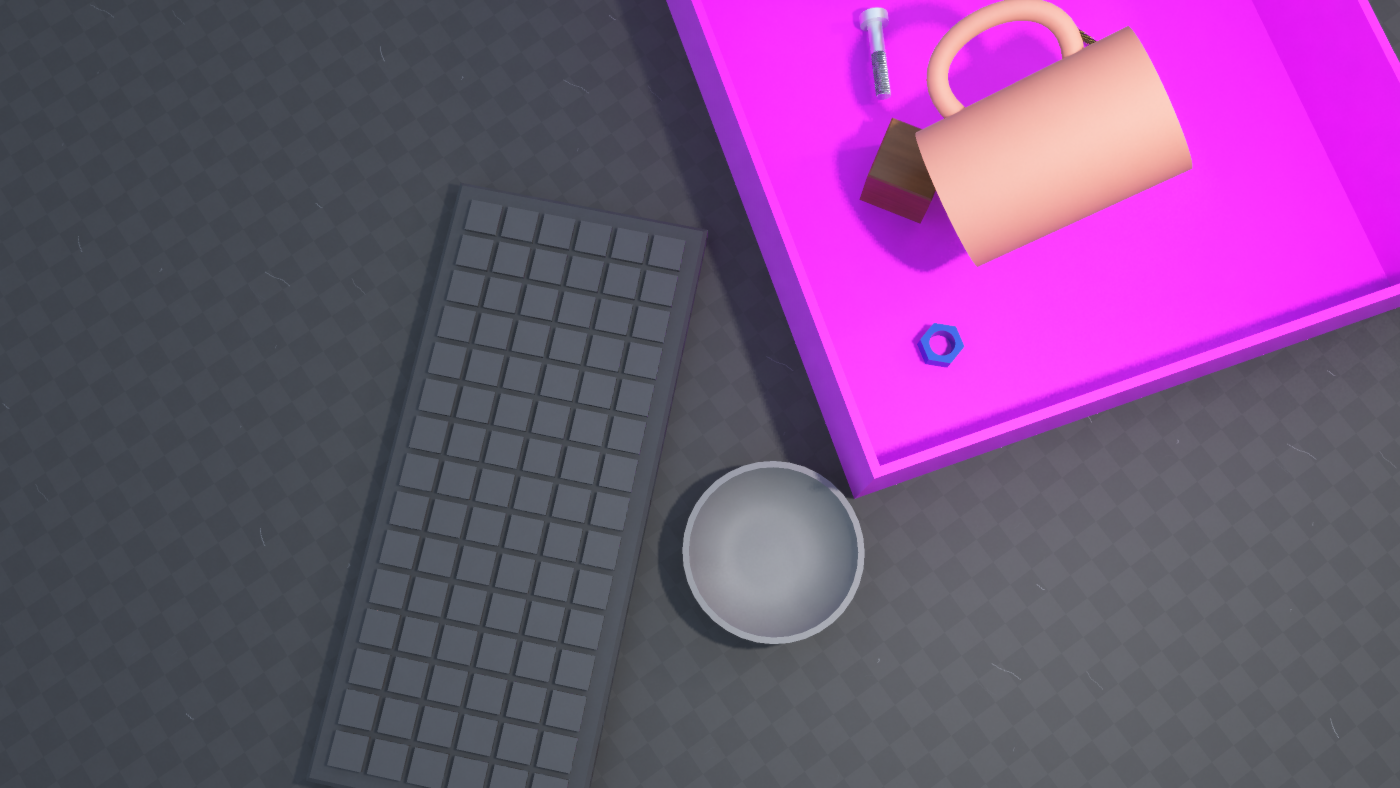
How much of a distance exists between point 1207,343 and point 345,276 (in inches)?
17.37

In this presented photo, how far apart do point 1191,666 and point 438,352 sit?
39.6 centimetres

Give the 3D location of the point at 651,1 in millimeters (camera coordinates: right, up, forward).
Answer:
(-26, 213, 653)

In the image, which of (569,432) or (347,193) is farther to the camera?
(347,193)

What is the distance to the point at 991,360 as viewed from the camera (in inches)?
23.91

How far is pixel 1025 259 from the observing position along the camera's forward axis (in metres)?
0.618

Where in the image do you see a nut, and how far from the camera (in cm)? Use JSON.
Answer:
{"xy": [946, 333], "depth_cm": 60.3}

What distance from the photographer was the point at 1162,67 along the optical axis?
639 millimetres

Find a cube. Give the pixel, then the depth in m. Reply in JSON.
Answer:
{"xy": [899, 174], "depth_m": 0.592}

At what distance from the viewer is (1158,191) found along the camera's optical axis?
2.050 ft

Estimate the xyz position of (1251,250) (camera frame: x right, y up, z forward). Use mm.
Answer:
(283, 74, 618)

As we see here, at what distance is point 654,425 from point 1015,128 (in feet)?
0.712

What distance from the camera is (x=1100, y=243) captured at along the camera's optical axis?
61.9 centimetres

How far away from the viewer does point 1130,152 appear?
1.671ft

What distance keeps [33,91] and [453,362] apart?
28.2 cm

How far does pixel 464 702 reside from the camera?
0.565 metres

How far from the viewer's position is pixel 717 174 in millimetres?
632

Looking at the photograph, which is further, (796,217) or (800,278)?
(796,217)
